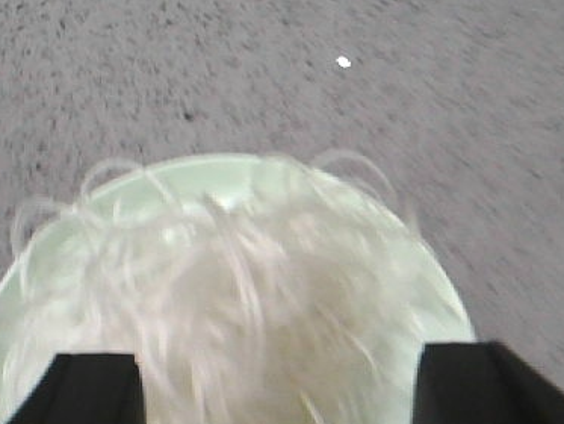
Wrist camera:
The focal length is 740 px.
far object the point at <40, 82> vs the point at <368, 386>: the point at <40, 82>
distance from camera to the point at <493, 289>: 0.316 meters
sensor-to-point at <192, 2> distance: 0.377 meters
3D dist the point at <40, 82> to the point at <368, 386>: 0.205 meters
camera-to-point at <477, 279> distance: 0.317 meters
